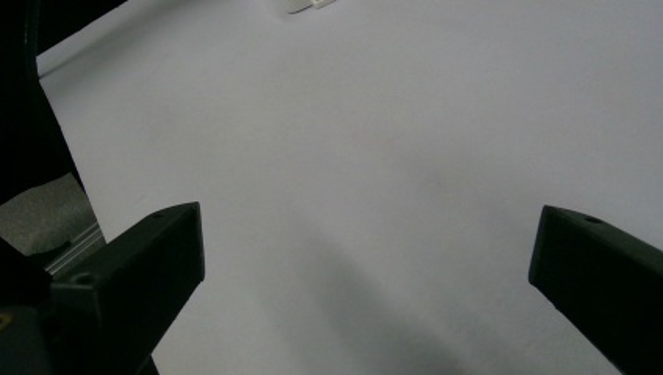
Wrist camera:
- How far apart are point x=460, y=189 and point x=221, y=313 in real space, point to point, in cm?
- 12.7 centimetres
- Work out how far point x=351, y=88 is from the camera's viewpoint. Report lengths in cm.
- 22.1 centimetres
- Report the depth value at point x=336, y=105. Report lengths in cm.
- 21.5 centimetres
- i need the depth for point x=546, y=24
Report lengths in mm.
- 197 millimetres
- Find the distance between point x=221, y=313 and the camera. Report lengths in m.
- 0.161 metres
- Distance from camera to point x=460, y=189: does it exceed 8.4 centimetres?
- yes
